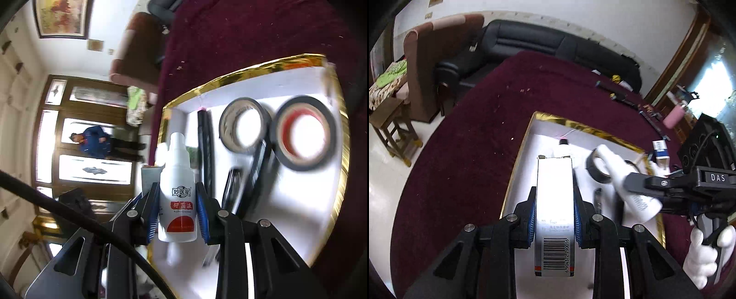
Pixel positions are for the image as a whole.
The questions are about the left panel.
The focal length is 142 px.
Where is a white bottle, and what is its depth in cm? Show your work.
Position in the image: (179, 184)
Edges: (160, 187), (195, 187)
Span in the image = 195 - 160 = 35 px
Physical span ≈ 2.6 cm
Depth = focal length * physical span / span in the image = 142 * 2.6 / 35 = 10.5 cm
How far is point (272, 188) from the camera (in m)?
0.097
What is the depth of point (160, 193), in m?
0.101
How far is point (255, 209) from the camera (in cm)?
10.7
